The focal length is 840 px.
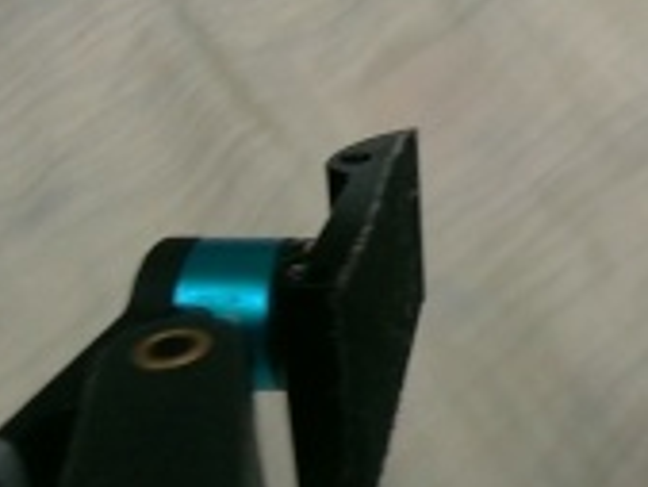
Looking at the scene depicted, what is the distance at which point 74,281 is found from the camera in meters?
0.23

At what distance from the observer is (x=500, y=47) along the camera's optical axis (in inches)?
9.00

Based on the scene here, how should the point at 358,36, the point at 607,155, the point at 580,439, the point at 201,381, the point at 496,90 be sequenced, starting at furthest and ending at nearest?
the point at 358,36 → the point at 496,90 → the point at 607,155 → the point at 580,439 → the point at 201,381

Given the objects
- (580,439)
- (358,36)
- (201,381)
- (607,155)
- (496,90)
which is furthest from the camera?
(358,36)

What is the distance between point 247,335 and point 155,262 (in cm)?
1.4

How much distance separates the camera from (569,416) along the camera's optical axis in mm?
174

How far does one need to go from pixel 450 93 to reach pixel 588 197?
5.1cm

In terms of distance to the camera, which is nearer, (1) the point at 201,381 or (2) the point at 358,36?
(1) the point at 201,381

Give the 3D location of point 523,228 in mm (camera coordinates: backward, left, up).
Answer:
(-198, -48, 3)

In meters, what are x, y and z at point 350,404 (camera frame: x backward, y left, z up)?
(-0.077, -0.003, -0.014)

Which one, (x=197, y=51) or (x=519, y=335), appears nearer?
(x=519, y=335)

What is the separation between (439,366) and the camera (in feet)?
0.62

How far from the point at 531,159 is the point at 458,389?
0.205 ft

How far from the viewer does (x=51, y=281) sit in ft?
0.75

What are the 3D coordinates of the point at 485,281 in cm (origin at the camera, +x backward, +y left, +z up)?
(-19.5, -3.8, -0.9)

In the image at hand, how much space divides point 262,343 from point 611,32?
178 millimetres

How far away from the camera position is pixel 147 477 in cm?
5.9

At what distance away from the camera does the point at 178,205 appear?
23.0cm

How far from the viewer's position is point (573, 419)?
0.569 feet

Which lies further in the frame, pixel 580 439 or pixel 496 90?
pixel 496 90

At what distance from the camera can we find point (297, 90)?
240 mm

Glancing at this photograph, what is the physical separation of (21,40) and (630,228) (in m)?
0.20

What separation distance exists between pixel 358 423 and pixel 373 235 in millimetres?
18
